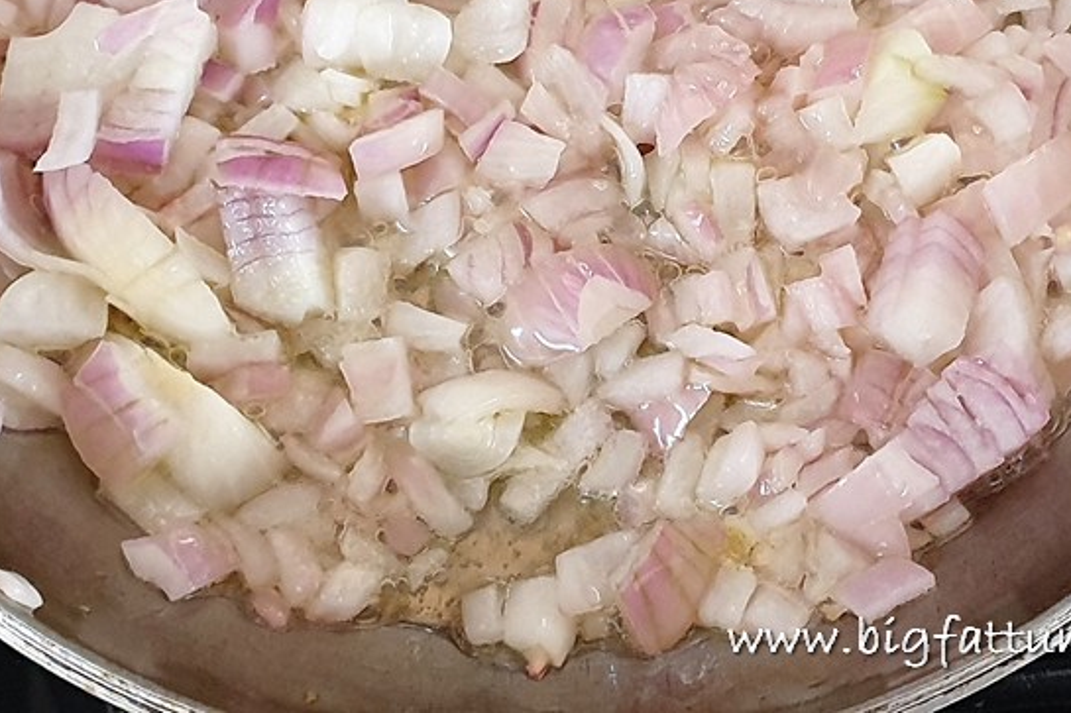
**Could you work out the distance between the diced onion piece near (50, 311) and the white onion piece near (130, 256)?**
1.5 cm

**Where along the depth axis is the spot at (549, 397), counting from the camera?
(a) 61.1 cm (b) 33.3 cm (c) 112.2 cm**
b

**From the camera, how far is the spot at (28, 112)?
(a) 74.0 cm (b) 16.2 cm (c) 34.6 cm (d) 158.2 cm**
c

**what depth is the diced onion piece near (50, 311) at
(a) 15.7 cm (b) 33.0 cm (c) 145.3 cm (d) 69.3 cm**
b

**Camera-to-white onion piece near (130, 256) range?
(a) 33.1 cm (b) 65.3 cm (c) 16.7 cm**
a

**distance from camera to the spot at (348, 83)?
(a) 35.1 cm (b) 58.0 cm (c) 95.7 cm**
a

